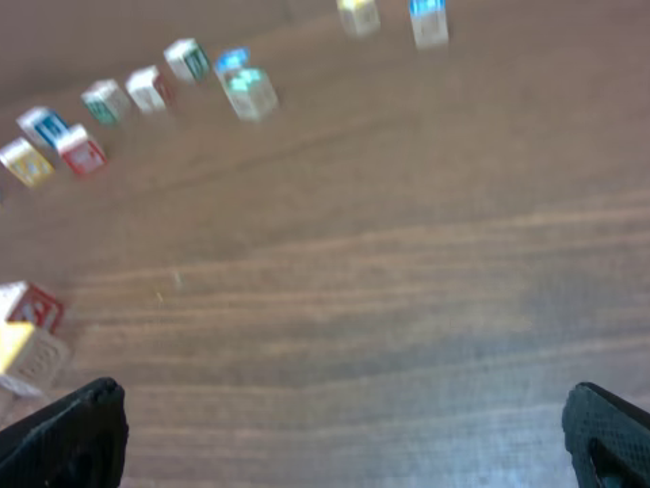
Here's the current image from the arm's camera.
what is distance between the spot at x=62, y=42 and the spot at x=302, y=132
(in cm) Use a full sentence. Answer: The distance of the spot at x=62, y=42 from the spot at x=302, y=132 is about 46.3 cm.
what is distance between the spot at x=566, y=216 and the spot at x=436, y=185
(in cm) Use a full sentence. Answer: The distance of the spot at x=566, y=216 from the spot at x=436, y=185 is about 7.7 cm.
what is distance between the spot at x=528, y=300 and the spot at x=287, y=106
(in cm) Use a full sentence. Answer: The distance of the spot at x=528, y=300 from the spot at x=287, y=106 is about 28.0 cm.
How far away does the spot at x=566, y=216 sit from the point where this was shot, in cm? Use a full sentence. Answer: The z-distance from the camera to the spot at x=566, y=216 is 22.0 cm.
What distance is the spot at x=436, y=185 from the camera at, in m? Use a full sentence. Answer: Measured from the camera, the spot at x=436, y=185 is 0.268 m away.
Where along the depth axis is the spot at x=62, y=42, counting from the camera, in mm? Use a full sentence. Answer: The distance from the camera to the spot at x=62, y=42 is 617 mm.
